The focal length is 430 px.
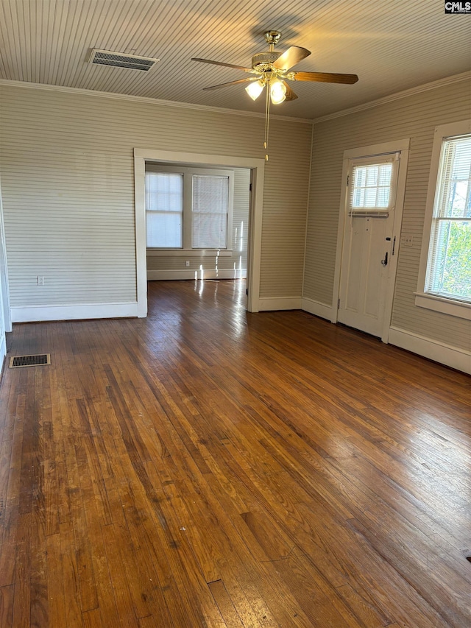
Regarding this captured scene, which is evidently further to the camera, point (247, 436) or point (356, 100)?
point (356, 100)

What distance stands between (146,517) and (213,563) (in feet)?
1.52

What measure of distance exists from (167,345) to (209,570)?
3.35 m

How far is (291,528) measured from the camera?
2.16m

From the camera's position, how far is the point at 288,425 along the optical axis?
3.24 meters

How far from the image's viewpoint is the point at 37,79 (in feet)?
16.6

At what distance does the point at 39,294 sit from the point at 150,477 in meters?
4.06

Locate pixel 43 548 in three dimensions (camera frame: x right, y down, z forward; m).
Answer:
(-0.88, 1.08, 1.98)

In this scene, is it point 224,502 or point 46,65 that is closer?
point 224,502

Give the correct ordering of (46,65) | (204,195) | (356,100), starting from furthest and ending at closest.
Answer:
(204,195)
(356,100)
(46,65)

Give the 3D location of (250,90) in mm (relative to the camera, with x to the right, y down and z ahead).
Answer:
(124, -1834, 3539)

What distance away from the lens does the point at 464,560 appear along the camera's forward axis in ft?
6.49

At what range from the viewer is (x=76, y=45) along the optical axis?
12.8 ft

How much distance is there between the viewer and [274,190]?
6730 mm

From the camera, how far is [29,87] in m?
5.23

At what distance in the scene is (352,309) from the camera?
20.1 feet

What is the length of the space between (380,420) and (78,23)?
3967 mm

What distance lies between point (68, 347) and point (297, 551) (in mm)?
3637

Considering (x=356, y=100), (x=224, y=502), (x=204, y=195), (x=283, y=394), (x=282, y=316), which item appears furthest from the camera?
(x=204, y=195)

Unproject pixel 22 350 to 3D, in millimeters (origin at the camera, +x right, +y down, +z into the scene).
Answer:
(-2312, 399, 4668)

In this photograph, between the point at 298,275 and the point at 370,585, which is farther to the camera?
the point at 298,275

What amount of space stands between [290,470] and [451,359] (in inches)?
109

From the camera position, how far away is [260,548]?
2.02m
